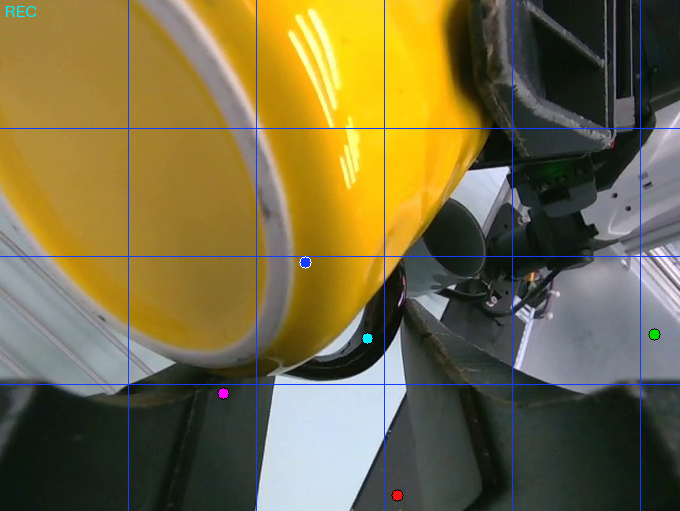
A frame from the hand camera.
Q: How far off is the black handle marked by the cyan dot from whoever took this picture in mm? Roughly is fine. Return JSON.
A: {"estimate_mm": 137}
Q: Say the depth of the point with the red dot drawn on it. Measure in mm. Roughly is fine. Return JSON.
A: {"estimate_mm": 379}
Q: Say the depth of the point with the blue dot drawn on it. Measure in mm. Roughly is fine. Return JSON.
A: {"estimate_mm": 59}
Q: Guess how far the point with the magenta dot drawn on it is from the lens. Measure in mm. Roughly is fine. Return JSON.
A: {"estimate_mm": 79}
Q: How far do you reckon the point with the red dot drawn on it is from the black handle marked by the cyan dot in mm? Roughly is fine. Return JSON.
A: {"estimate_mm": 310}
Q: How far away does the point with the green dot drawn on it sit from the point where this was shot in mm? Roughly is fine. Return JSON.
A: {"estimate_mm": 732}
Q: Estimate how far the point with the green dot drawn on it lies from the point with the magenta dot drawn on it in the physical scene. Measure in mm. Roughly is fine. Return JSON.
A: {"estimate_mm": 877}
